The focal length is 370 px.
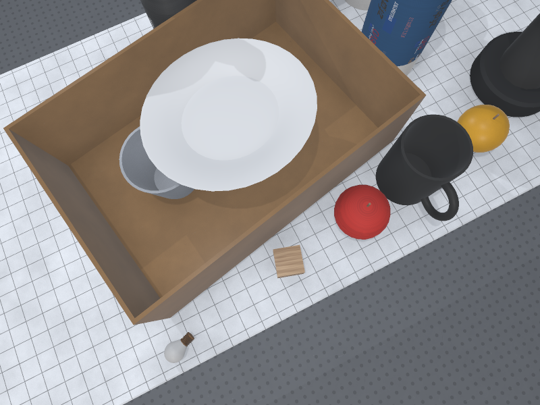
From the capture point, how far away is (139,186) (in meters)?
0.427

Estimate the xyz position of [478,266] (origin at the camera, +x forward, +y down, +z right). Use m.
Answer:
(1.210, 0.210, 0.688)

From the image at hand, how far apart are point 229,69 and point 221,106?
5.2cm

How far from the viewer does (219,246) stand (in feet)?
1.573

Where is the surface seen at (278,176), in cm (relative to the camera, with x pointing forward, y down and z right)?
(50.1, -3.5, 1.2)

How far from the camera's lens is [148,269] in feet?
1.556

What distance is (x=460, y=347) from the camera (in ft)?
3.774

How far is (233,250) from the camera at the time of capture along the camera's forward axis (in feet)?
1.250

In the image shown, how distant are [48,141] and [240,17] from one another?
0.297 meters

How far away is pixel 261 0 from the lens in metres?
0.503

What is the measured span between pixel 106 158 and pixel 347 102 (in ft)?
1.144

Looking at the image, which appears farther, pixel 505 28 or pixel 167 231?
pixel 505 28

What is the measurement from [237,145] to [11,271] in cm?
34.6

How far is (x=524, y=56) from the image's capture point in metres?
0.453

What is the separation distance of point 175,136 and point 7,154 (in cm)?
28.1

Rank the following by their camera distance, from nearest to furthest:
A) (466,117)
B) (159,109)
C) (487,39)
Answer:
(159,109) → (466,117) → (487,39)

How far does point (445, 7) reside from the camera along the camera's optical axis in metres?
0.407

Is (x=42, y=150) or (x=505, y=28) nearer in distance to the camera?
(x=42, y=150)

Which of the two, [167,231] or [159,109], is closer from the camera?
[159,109]

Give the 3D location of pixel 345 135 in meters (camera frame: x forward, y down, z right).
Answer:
(0.514, -0.094, 0.105)

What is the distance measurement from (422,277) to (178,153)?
104.0 cm

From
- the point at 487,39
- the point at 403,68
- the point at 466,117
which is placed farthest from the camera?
the point at 487,39

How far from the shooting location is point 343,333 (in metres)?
1.169
